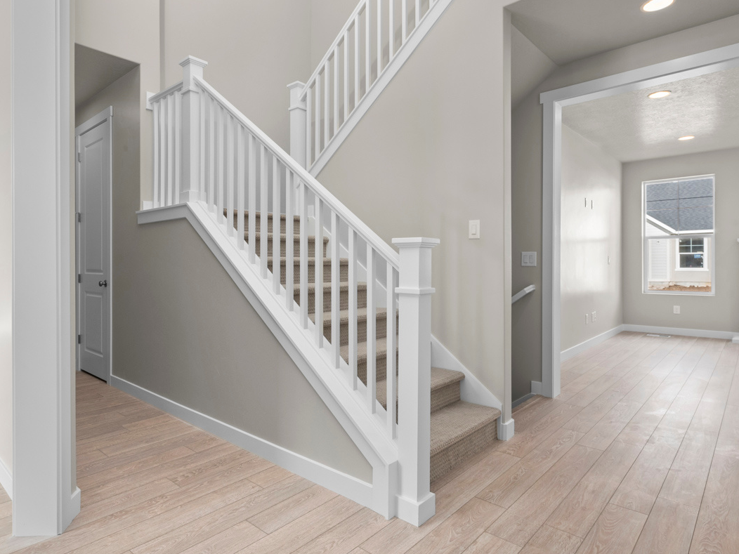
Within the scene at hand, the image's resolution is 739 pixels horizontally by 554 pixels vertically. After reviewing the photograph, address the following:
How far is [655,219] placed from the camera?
7.44 meters

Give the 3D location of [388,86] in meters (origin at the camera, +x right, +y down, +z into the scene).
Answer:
(0.12, -1.36, 3.36)

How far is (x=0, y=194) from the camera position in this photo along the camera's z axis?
6.94ft

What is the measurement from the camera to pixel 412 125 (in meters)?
3.24

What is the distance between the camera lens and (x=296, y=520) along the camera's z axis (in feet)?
6.57

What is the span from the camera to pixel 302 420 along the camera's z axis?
7.80ft

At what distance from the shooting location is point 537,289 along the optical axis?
396cm

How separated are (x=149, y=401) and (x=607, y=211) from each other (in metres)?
6.19

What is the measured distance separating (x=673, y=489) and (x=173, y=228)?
312 centimetres

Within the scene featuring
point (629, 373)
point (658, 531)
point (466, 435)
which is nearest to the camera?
point (658, 531)

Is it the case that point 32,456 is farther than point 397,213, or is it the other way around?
point 397,213

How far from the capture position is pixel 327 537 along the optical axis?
1897 mm

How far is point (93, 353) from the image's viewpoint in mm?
4047

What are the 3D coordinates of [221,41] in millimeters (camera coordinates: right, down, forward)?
(-1349, -2143, 4126)

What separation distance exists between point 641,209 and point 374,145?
5551 mm

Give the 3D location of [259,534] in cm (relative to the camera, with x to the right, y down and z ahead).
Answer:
(-44, 101, 189)

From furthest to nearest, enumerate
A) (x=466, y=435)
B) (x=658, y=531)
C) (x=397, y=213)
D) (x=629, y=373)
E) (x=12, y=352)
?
1. (x=629, y=373)
2. (x=397, y=213)
3. (x=466, y=435)
4. (x=658, y=531)
5. (x=12, y=352)

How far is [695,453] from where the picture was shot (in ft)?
9.46

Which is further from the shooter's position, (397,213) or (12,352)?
(397,213)

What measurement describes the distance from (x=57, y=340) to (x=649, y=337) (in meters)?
7.18

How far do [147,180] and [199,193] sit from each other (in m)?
0.82

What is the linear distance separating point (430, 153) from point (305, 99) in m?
1.50

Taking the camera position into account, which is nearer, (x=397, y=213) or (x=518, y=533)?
(x=518, y=533)
